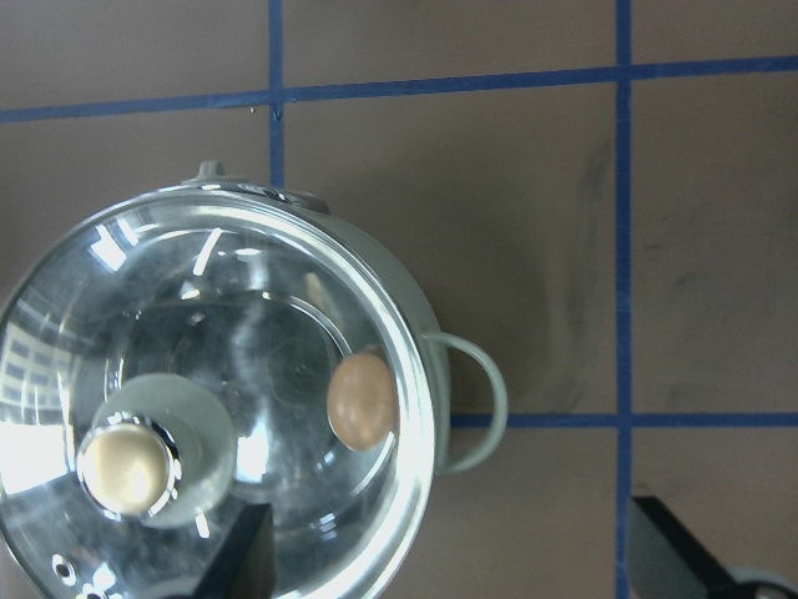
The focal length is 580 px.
how far left right up down to get on the lid
Use meters. Count right and down as positive.
Answer:
(-0.157, -0.011)
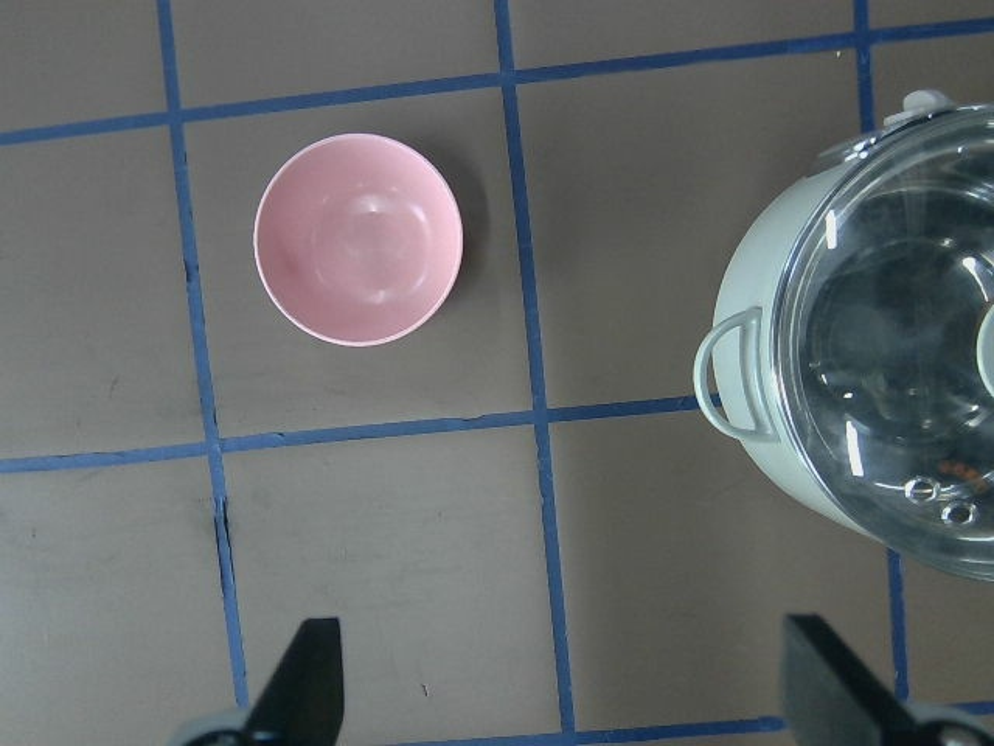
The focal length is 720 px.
how far left right up down to get on the lid
Use meters. Count right and down as positive.
Answer:
(0.226, -0.076)
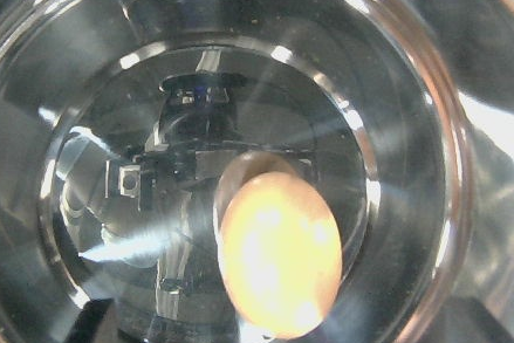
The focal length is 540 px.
how far left right up down to get on the egg at pixel <278, 249>
Use meters. Positive means right and down.
Answer:
(0.000, -0.017)
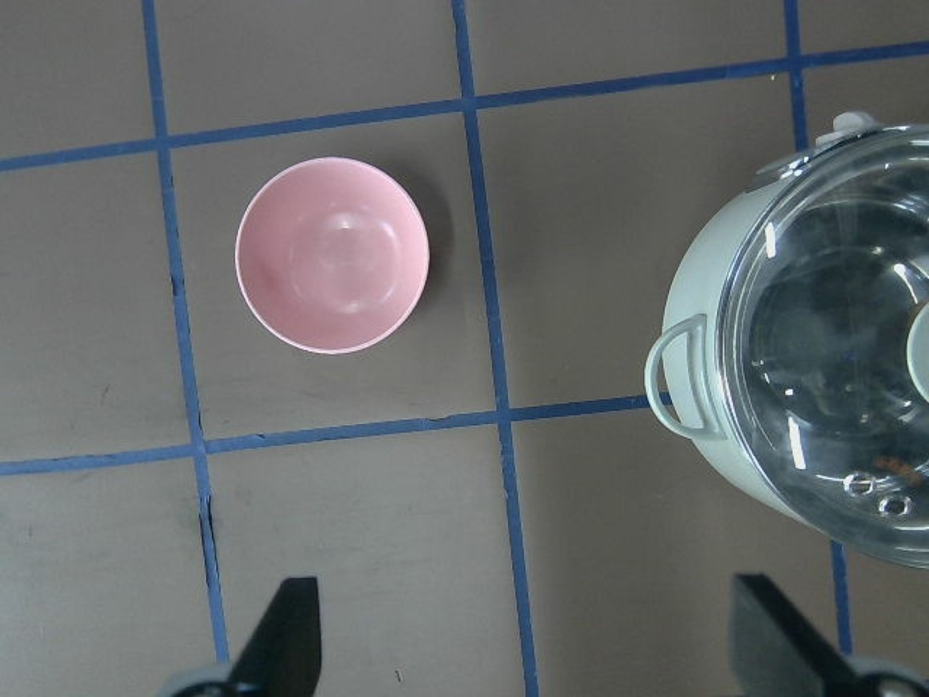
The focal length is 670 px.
how far left right up down to get on the lid
Use meters. Count right and down as positive.
Answer:
(0.226, -0.050)
